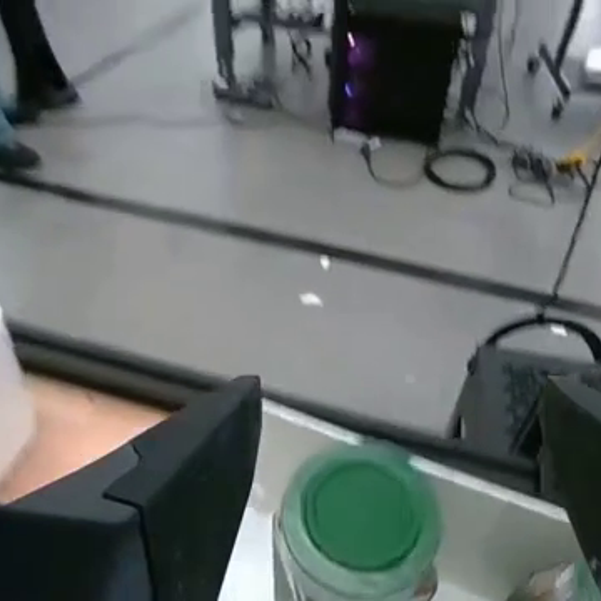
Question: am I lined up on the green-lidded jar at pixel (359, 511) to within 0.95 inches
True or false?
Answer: False.

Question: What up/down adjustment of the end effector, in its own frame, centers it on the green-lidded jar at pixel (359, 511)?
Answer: Down 2.0 inches.

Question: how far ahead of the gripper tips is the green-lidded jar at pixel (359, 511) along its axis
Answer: 0.9 inches.

